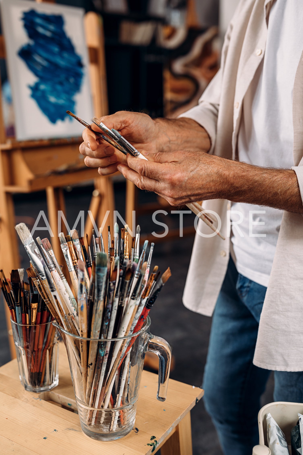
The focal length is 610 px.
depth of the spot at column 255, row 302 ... 112.9 cm
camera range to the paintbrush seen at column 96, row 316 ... 78.3 cm
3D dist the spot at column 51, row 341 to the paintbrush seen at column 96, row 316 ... 18.5 cm
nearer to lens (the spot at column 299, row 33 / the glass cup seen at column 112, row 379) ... The glass cup seen at column 112, row 379
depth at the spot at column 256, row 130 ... 110.9 cm
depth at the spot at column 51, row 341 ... 93.7 cm
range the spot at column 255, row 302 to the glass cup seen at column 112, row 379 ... 40.6 cm
